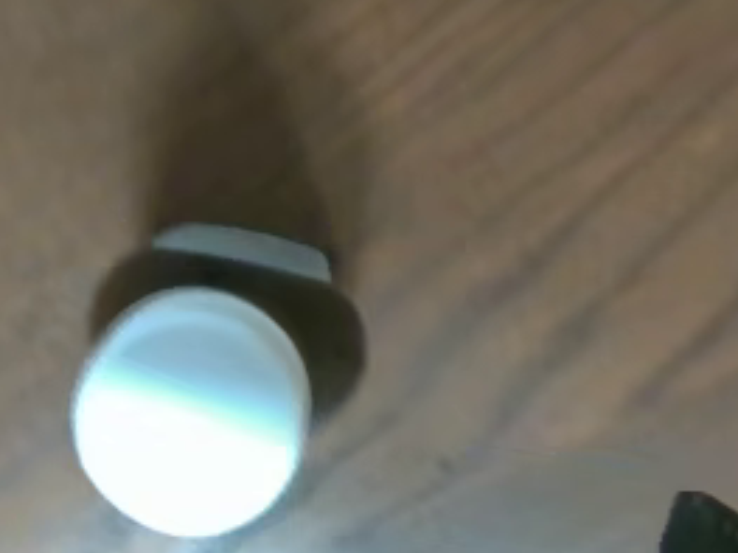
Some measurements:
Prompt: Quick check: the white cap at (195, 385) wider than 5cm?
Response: nope

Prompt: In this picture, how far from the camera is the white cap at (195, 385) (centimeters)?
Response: 12.1

